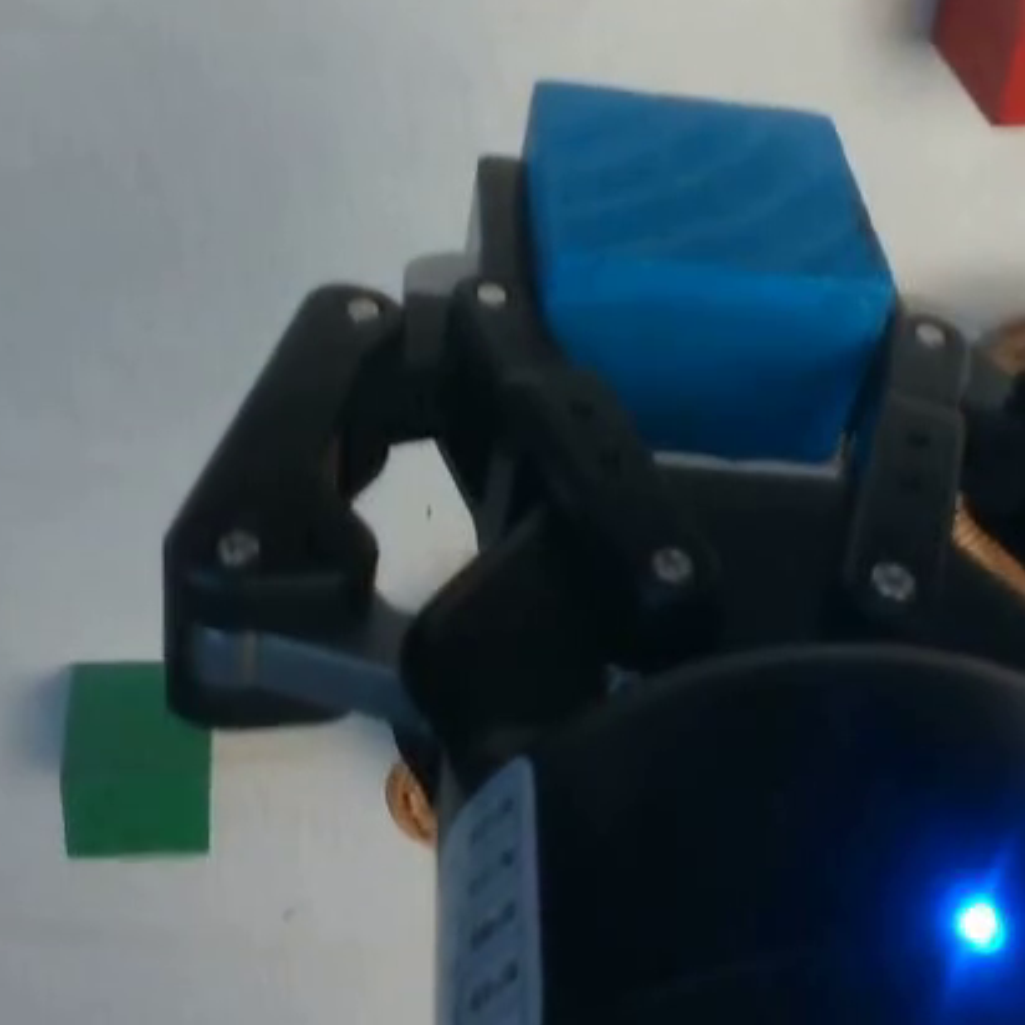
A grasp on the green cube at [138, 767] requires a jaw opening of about 4.8 centimeters.
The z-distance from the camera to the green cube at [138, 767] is 51.0 centimeters.
